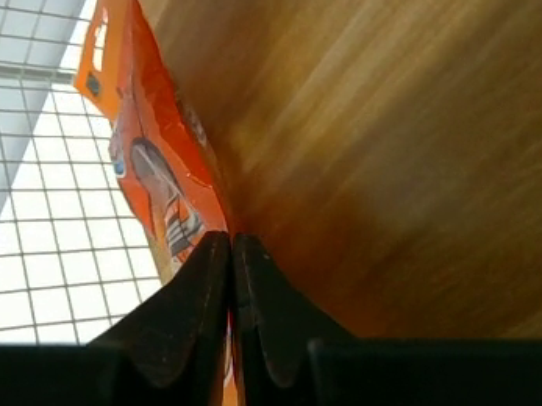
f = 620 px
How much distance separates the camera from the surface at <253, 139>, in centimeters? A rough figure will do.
18 cm

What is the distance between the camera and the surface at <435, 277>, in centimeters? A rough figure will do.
13 cm

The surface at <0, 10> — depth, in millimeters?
216 mm

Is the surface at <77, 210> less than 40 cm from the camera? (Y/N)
Y

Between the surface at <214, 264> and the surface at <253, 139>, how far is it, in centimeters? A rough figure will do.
7 cm

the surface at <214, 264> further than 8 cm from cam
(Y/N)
Y

